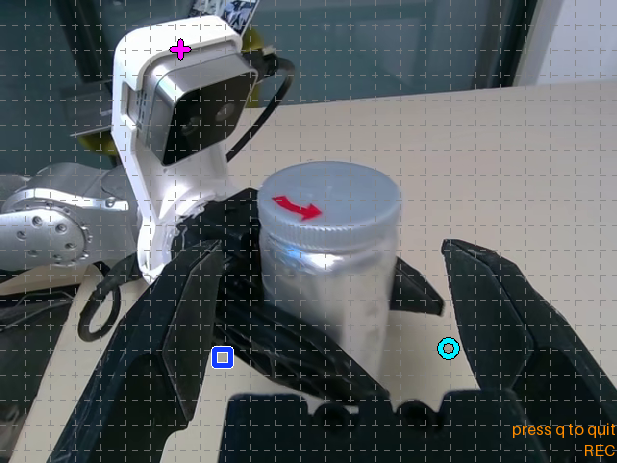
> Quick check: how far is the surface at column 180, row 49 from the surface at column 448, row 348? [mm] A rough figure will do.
244 millimeters.
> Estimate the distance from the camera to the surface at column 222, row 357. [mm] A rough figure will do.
273 millimeters.
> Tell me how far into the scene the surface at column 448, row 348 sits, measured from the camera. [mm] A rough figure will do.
266 millimeters.
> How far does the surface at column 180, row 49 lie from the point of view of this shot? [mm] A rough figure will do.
143 millimeters.
